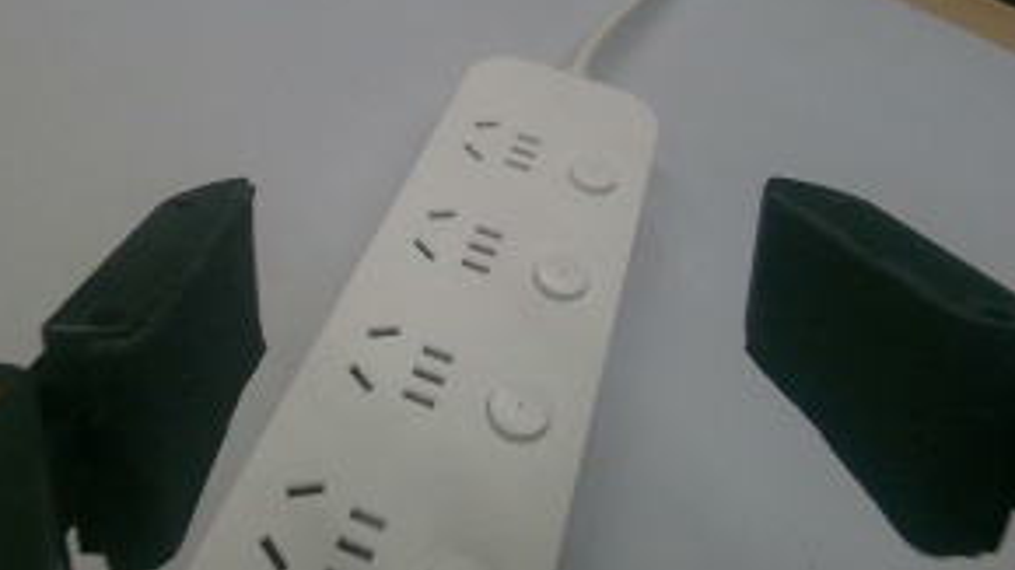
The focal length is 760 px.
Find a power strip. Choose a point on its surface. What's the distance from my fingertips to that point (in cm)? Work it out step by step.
Where the fingertips would meet: at (479, 222), depth ≈ 11.2 cm
Power strip: at (449, 372), depth ≈ 17.9 cm
Forward = object depth − fingertip depth = 17.9 − 11.2 = 6.7 cm
Right of the fingertips ≈ -0.2 cm
Down from the fingertips ≈ 3.9 cm
Total distance = √(forward² + right² + down²) = √(6.7² + (-0.2)² + 3.9²) = 7.8 cm
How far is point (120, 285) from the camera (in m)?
0.074
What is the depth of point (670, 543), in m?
0.189
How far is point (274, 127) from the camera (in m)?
0.274
